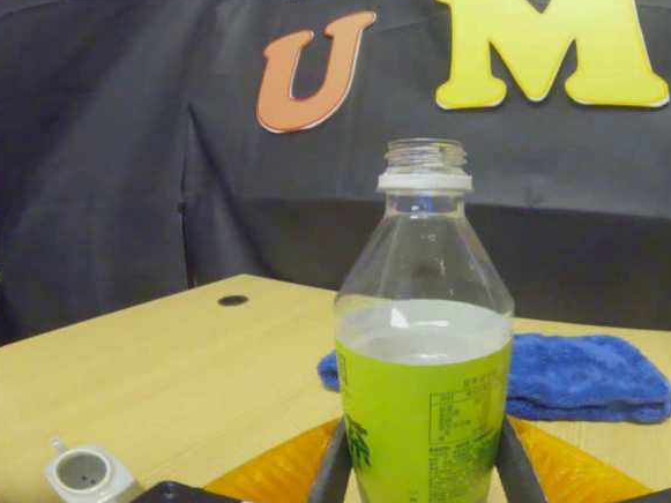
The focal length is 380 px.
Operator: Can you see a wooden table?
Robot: yes
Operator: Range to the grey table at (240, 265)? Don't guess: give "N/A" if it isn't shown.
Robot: N/A
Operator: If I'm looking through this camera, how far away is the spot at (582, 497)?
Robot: Estimated at 6 centimeters.
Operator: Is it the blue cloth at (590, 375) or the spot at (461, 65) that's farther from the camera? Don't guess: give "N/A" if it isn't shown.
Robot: I'd go with the spot at (461, 65).
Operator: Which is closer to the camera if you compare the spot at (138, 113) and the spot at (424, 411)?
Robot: The spot at (424, 411) is closest.
